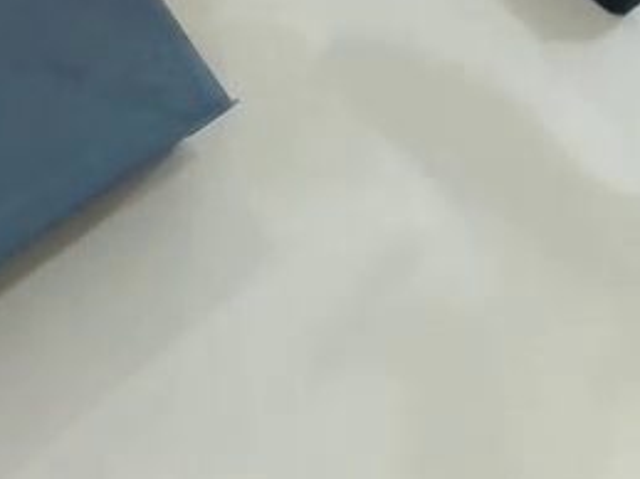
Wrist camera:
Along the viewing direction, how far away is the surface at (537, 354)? 20.4 inches
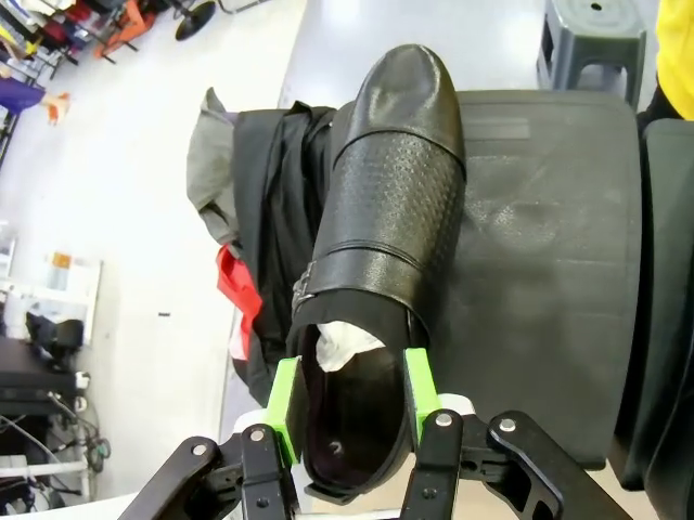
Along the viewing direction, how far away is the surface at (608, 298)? 8.1 inches
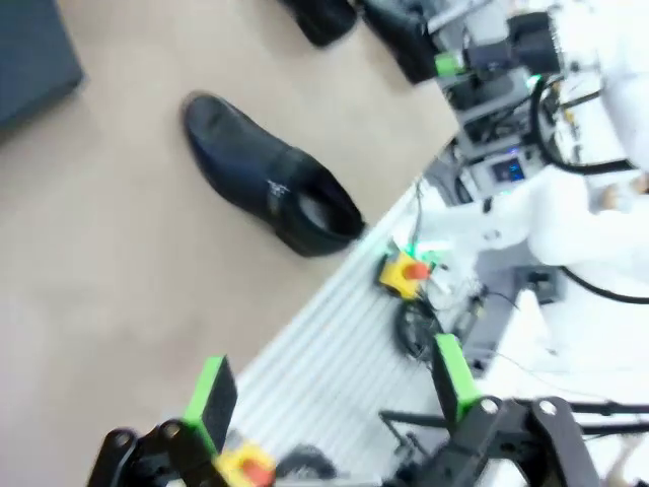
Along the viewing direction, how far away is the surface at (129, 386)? 13.3 inches
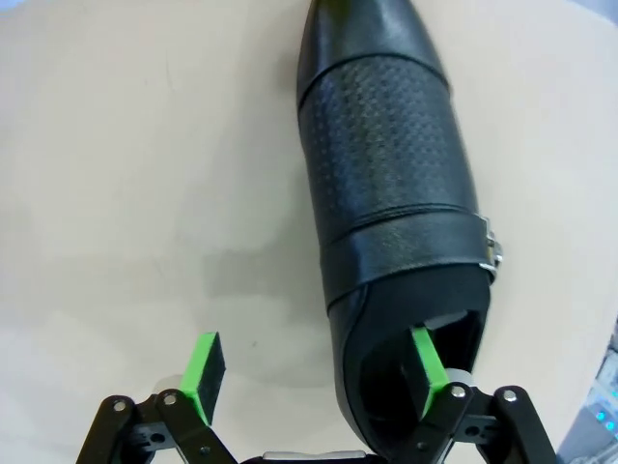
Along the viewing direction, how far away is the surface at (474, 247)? 5.0 inches
